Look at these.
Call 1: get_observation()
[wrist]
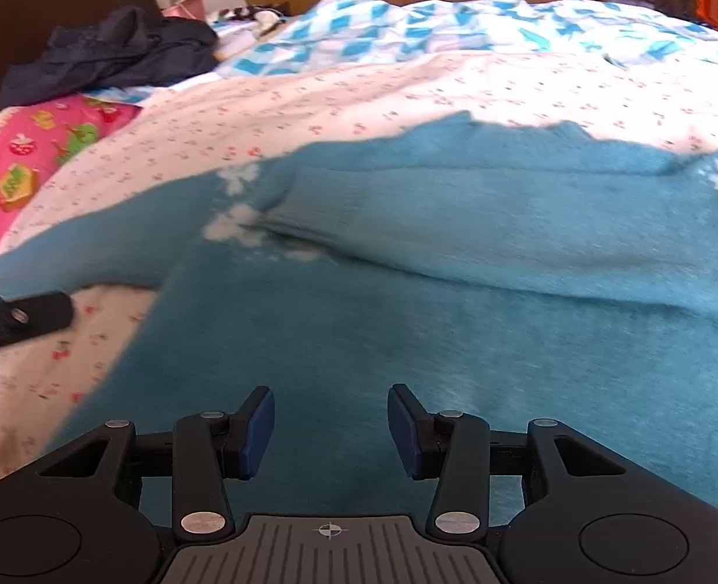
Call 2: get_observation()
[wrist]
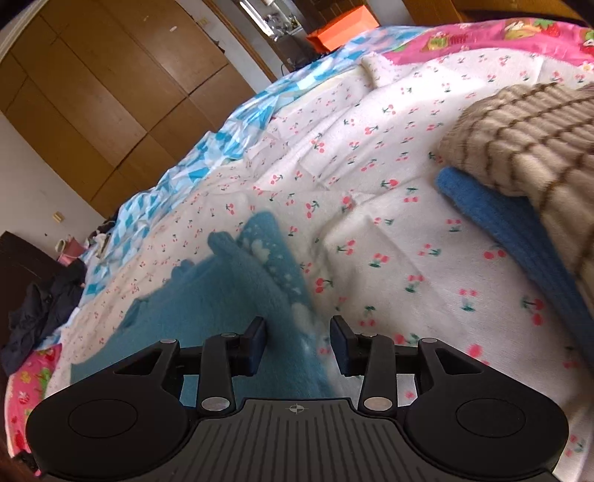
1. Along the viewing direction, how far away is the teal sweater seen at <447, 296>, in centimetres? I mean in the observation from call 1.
23 cm.
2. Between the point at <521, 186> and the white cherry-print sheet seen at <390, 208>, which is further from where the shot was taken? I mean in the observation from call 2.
The white cherry-print sheet seen at <390, 208>.
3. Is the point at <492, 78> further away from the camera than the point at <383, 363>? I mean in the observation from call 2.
Yes.
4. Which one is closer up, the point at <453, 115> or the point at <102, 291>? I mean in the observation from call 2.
The point at <453, 115>.
